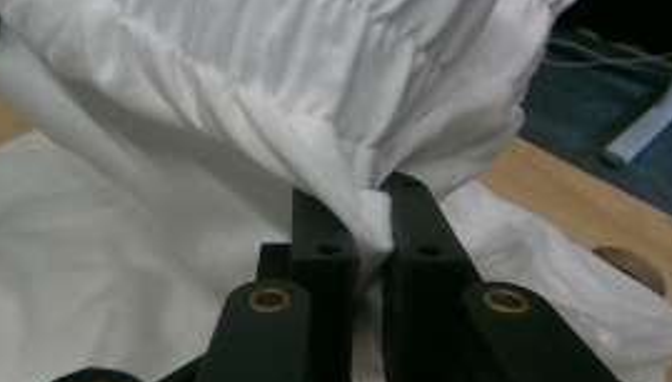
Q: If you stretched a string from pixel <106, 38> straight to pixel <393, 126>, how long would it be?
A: 6.6 cm
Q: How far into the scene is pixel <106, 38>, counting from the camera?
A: 11.6 cm
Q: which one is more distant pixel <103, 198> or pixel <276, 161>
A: Pixel <103, 198>
